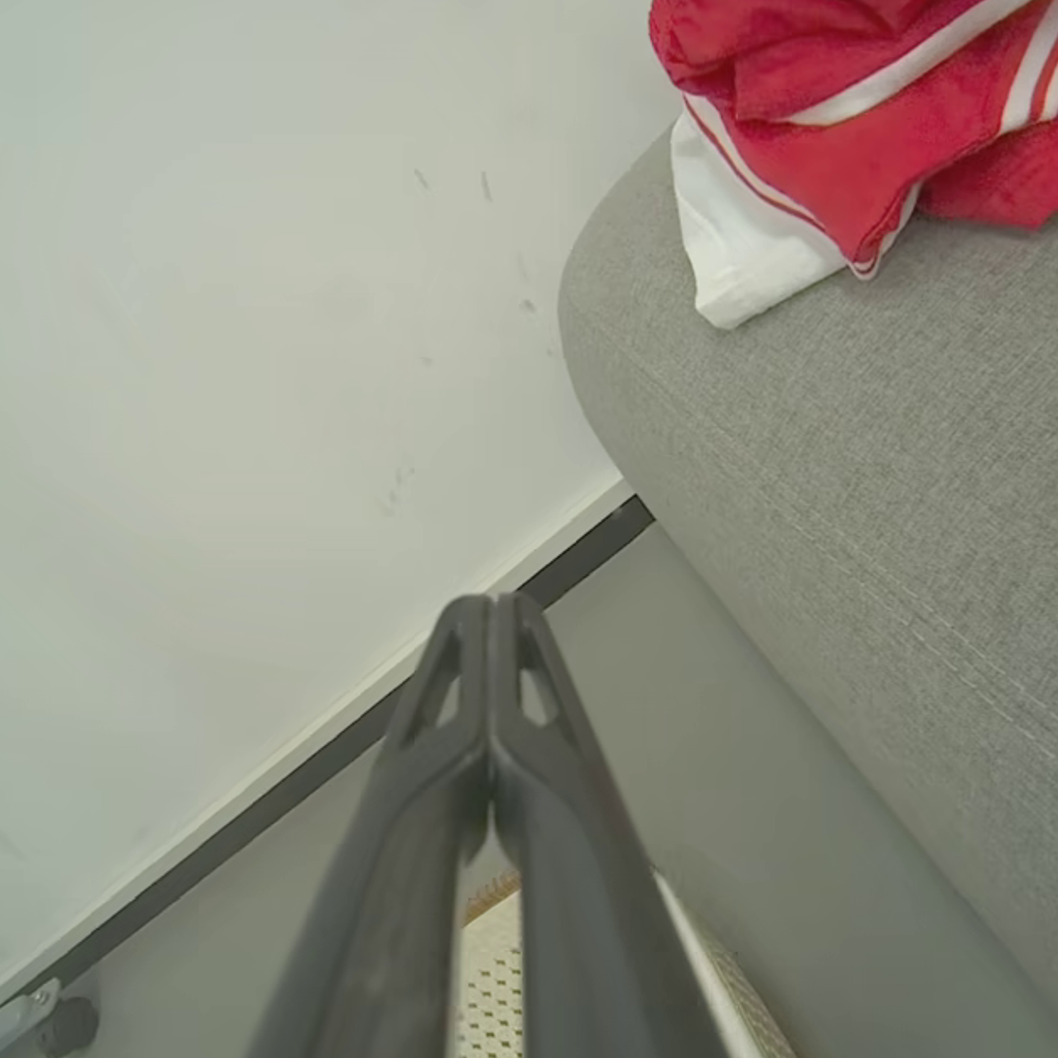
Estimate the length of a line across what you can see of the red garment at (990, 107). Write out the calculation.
Physical span ≈ 5.3 cm
Opposite edges: (970, 44), (1027, 224)
Span in the image = √((1027 - 970)² + (224 - 44)²) = 189 px
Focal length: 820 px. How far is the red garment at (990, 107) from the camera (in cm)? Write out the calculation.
Distance from the camera = focal length · physical span / span in the image = 820 · 5.3 / 189 = 23.0 cm
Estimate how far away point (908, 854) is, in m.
0.50
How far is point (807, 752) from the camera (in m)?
0.58
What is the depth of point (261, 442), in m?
0.68
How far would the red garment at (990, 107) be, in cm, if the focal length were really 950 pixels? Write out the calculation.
Distance from the camera = focal length · physical span / span in the image = 950 · 5.3 / 189 = 26.6 cm
